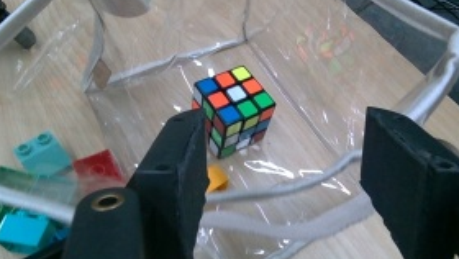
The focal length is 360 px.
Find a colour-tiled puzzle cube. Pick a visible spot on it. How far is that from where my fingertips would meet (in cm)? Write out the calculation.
Where the fingertips would meet: at (283, 130), depth: about 11.2 cm
Colour-tiled puzzle cube: at (233, 97), depth: about 32.1 cm
Ahead = object depth - fingertip depth = 32.1 - 11.2 = 20.9 cm
Right of the fingertips: about -2.8 cm
Down from the fingertips: about -1.8 cm
Straight-line distance = sqrt(ahead^2 + right^2 + down^2) = sqrt(20.9^2 + (-2.8)^2 + (-1.8)^2) = 21.2 cm
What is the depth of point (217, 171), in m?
0.306
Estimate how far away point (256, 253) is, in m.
0.300
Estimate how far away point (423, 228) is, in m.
0.073
